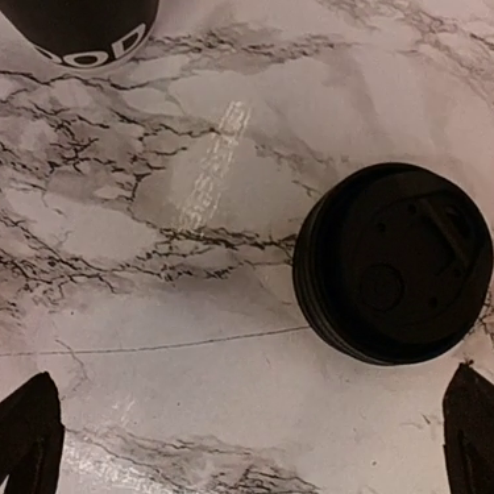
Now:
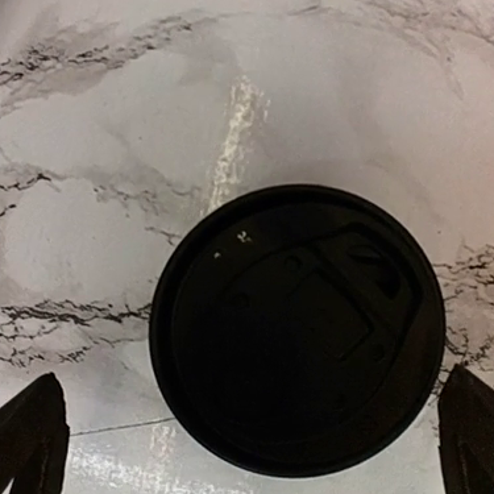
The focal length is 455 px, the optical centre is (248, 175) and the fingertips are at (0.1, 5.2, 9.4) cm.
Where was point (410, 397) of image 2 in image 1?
[465, 319]
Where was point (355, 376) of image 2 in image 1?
[442, 287]
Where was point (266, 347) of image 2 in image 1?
[391, 261]
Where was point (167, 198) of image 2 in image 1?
[310, 162]
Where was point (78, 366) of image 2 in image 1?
[221, 283]
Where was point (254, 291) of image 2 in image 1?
[387, 224]
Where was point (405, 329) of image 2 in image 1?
[472, 262]
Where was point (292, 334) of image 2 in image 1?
[407, 255]
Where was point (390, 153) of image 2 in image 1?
[454, 159]
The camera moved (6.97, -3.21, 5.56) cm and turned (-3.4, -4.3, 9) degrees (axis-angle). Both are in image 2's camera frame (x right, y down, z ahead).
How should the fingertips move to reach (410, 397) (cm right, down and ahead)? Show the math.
Same point in image 1: (465, 319)
Lens distortion: too large to triangulate
Depth: about 11.0 cm
Right of the camera: about 4.5 cm
Down from the camera: about 6.1 cm
From the fingertips = (right, down, depth) - fingertips = (4.5, 6.1, 11.0) - (0.1, 5.2, 9.4) = (4.4, 0.9, 1.6) cm
Between the fingers? maybe
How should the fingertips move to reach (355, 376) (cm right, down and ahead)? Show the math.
Same point in image 1: (442, 287)
Lens distortion: large, but it mostly cancels out here
Corrected for the turn = (442, 287) rotated by (3.4, 4.3, -9) degrees = (495, 227)
Shift in y = 227 - 376 = -149 px
Pixels from centre = 227 - 175 = 52 px
Depth = (focal length * move down - pixels from centre * move ahead) / shift = (455 * (-3.21) - 52 * 5.56) / (-149) = (-1460.55 - 289.12) / (-149) = -1749.67 / (-149) = 11.7 cm
Right of the camera: about 3.0 cm
Down from the camera: about 5.6 cm
From the fingertips = (right, down, depth) - fingertips = (3.0, 5.6, 11.7) - (0.1, 5.2, 9.4) = (2.9, 0.4, 2.3) cm
Between the fingers? no
